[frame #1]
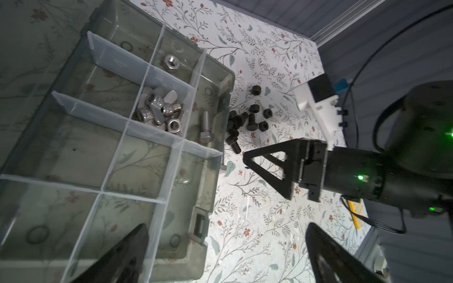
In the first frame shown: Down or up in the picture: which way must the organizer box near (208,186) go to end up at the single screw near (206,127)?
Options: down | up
up
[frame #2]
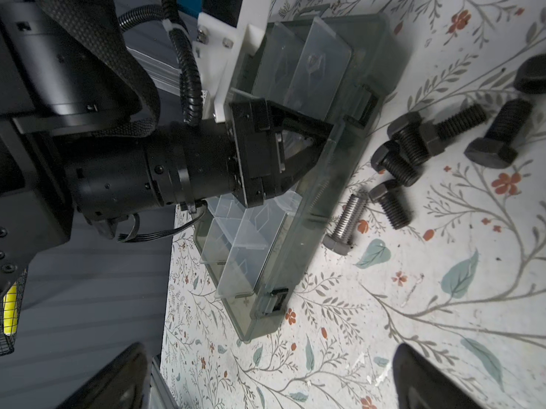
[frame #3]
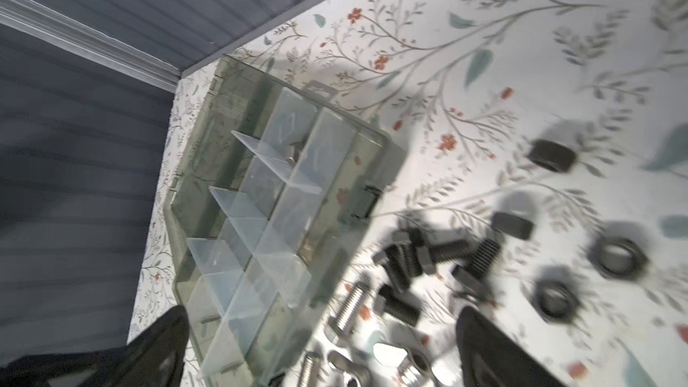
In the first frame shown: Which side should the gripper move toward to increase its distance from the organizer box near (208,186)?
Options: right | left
right
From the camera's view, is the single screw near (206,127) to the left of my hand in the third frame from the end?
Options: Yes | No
Yes
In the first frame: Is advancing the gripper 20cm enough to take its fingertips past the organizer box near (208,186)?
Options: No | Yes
Yes
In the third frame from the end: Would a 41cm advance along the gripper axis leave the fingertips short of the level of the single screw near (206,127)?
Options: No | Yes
No
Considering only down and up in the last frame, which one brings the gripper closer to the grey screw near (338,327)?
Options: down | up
down
